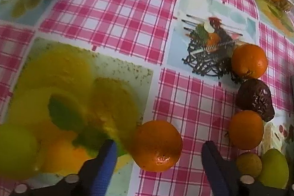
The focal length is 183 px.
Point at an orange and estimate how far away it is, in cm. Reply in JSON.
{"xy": [157, 146], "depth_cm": 11.4}
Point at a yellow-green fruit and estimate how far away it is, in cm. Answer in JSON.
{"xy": [8, 150], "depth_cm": 7.9}
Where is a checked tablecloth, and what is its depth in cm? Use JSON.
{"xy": [107, 10], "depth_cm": 16.4}
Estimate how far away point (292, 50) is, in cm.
23.7
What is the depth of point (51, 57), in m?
0.136
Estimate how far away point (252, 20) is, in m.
0.224
